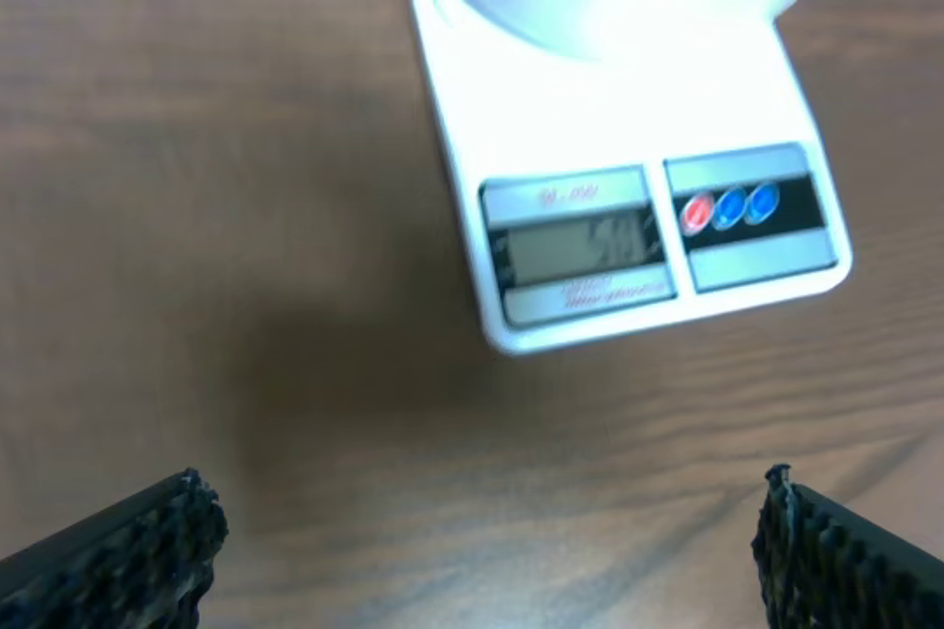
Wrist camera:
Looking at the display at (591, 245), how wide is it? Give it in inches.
approximately 0.8 inches
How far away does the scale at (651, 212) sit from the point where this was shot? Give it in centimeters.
approximately 21.6 centimeters
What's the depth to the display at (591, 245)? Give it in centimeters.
approximately 21.0 centimeters
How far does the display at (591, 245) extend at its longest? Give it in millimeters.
approximately 52 millimeters
